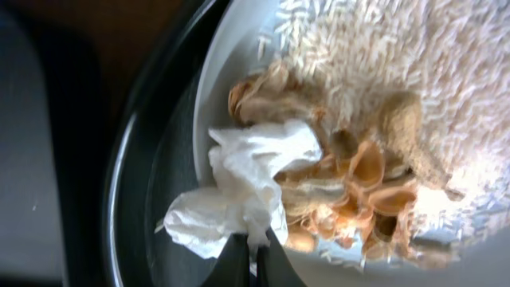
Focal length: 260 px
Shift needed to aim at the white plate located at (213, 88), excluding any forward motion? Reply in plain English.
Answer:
Needs 0.016 meters to the left and 0.046 meters up to point at the white plate located at (213, 88).
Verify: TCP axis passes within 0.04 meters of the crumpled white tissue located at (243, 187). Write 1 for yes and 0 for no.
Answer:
1
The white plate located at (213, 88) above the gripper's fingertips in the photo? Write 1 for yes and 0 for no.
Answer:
1.
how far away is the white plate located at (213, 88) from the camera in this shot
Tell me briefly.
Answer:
Around 0.107 meters.
